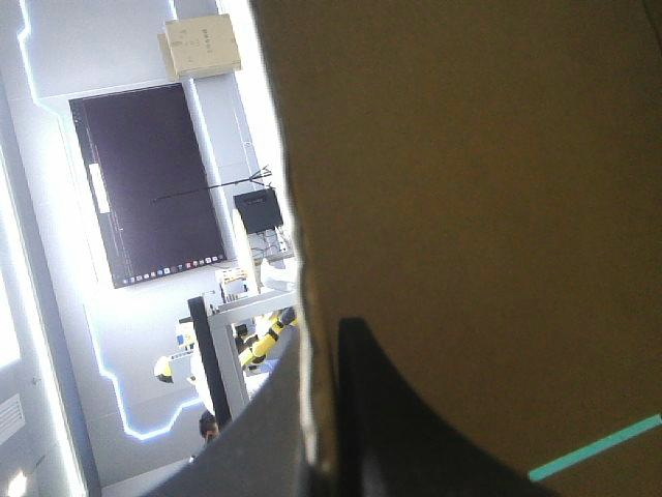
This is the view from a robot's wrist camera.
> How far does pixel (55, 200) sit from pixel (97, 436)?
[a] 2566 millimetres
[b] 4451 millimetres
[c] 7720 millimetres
[a]
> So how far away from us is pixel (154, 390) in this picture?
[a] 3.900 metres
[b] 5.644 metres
[b]
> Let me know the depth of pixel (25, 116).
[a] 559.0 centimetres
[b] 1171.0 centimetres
[a]
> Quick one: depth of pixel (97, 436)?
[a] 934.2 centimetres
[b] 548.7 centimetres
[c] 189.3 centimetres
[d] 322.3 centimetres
[b]
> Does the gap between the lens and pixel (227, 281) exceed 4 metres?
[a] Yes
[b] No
[a]
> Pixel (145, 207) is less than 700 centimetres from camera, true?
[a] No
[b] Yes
[b]
